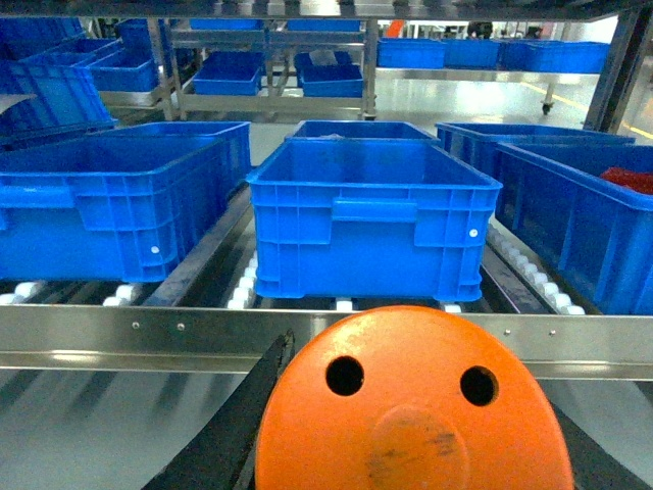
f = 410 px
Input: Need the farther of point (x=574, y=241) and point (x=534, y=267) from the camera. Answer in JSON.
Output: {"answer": "point (x=534, y=267)"}
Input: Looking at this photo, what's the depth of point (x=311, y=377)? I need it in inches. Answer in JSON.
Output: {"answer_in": 2.6}
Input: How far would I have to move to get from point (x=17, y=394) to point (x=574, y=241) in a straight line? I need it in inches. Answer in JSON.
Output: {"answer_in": 45.8}
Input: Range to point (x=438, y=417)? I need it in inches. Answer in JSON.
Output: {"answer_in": 2.5}
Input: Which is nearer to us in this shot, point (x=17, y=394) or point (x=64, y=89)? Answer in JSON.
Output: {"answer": "point (x=17, y=394)"}
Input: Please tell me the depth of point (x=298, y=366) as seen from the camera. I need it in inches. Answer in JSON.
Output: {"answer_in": 2.7}
